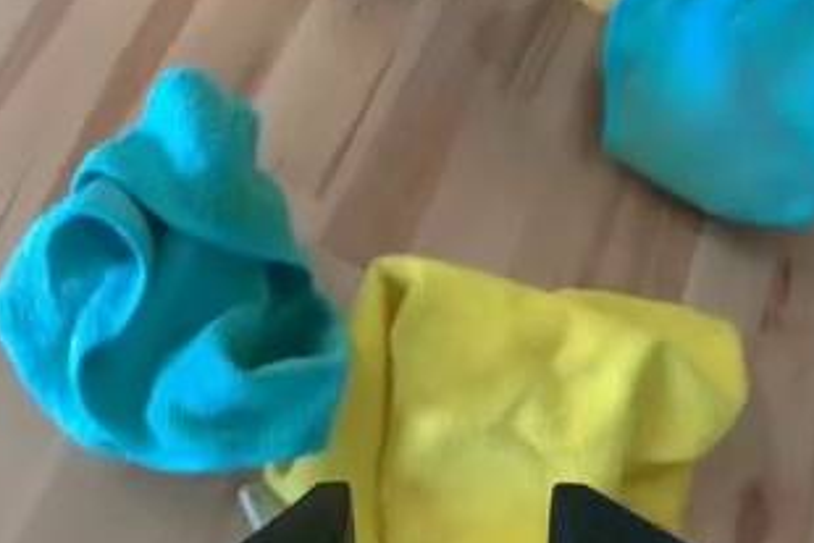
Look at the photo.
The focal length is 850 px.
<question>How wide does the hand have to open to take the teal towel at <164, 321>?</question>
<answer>Around 4.2 inches</answer>
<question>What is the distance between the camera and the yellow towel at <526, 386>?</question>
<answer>Around 12.8 inches</answer>
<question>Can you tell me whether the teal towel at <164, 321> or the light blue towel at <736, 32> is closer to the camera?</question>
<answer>The teal towel</answer>
